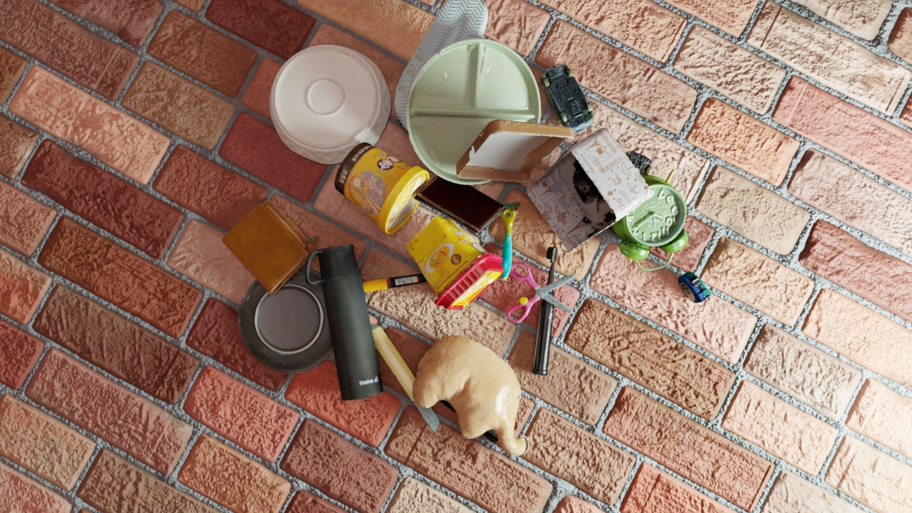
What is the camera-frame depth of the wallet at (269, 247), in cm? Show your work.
Edge pixels: (245, 217), (298, 270)
True size across the view ≈ 12.5 cm
Size in pixels = √((298 - 245)² + (270 - 217)²) = 75 px
Focal length ≈ 650 px
Distance from the camera = focal length · true size / size in pixels = 650 · 12.5 / 75 = 108.3 cm
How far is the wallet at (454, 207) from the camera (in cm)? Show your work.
Edge pixels: (426, 182), (492, 220)
True size across the view ≈ 12.2 cm
Size in pixels = √((492 - 426)² + (220 - 182)²) = 76 px
Distance from the camera = focal length · true size / size in pixels = 650 · 12.2 / 76 = 104.3 cm
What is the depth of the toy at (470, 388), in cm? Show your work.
Edge pixels: (417, 366), (528, 445)
True size across the view ≈ 21.5 cm
Size in pixels = √((528 - 417)² + (445 - 366)²) = 136 px
Distance from the camera = focal length · true size / size in pixels = 650 · 21.5 / 136 = 102.8 cm
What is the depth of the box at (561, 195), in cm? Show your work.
Edge pixels: (489, 122), (626, 215)
True size across the view ≈ 25.4 cm
Size in pixels = √((626 - 489)² + (215 - 122)²) = 166 px
Distance from the camera = focal length · true size / size in pixels = 650 · 25.4 / 166 = 99.5 cm
